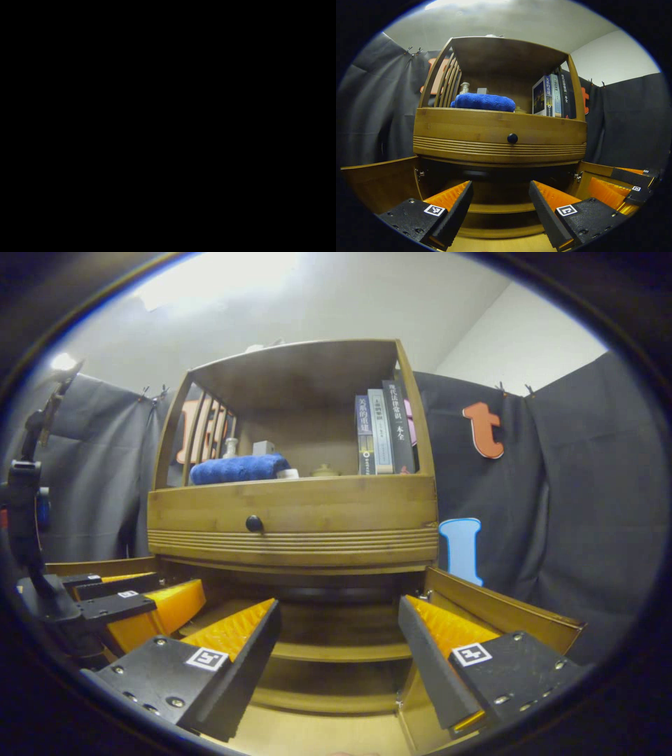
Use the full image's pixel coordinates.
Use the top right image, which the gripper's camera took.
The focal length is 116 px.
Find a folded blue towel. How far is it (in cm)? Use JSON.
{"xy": [483, 101], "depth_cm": 30.3}
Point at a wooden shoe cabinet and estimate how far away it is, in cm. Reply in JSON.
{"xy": [473, 126], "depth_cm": 27.2}
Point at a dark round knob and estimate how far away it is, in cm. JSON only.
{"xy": [512, 138], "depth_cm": 26.9}
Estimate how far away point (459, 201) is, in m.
0.085
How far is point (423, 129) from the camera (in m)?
0.251
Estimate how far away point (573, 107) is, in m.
0.417
